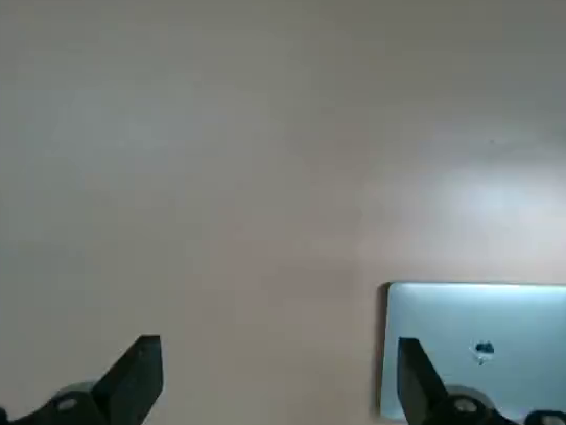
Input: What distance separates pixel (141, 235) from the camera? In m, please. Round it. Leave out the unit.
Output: 0.58
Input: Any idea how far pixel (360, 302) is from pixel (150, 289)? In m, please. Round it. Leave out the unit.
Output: 0.31
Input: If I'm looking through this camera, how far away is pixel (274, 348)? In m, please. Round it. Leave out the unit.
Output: 0.60
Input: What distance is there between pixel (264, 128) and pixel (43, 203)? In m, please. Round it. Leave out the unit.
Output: 0.33
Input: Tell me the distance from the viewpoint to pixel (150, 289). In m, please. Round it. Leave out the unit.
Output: 0.59
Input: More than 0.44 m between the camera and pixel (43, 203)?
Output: yes
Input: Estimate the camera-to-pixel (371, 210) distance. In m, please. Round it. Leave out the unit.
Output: 0.58
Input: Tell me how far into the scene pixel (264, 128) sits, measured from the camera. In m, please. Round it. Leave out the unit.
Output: 0.57
